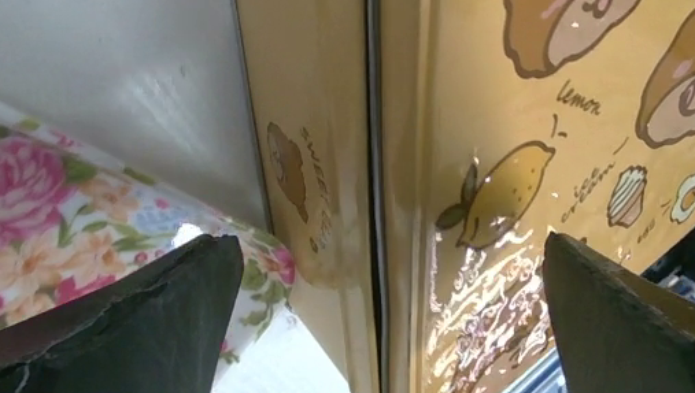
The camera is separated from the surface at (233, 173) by 17.7 centimetres.
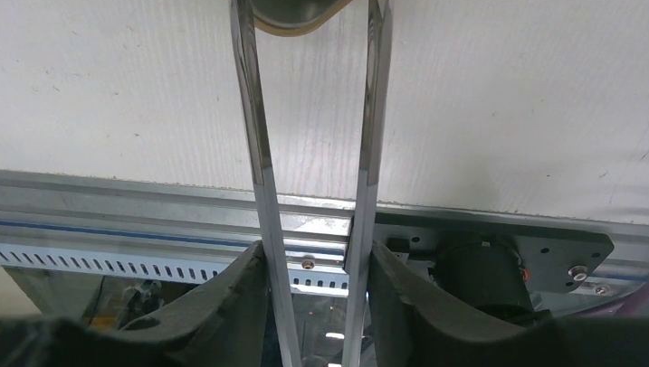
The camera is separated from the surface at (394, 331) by 8.4 centimetres.
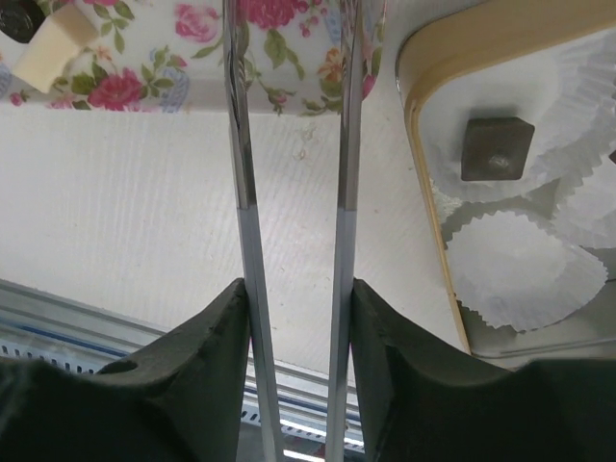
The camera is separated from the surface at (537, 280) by 24.8 centimetres.
